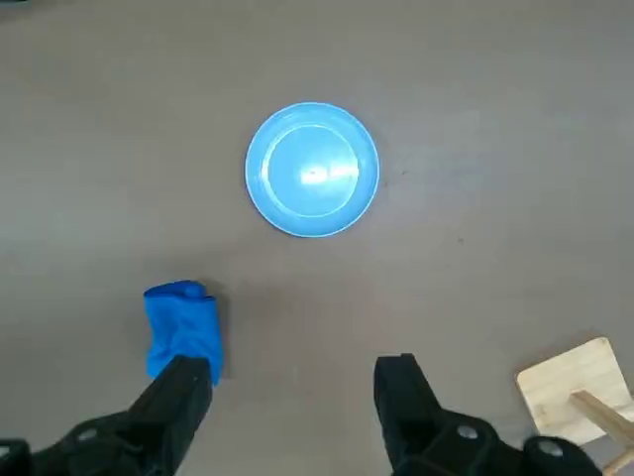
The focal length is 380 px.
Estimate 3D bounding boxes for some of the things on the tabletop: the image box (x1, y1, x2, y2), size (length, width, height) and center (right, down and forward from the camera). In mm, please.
- blue cloth: [144, 281, 224, 385]; [152, 111, 37]; [-201, 142, 593] mm
- blue plate: [245, 103, 379, 237]; [193, 193, 18]; [-7, -100, 581] mm

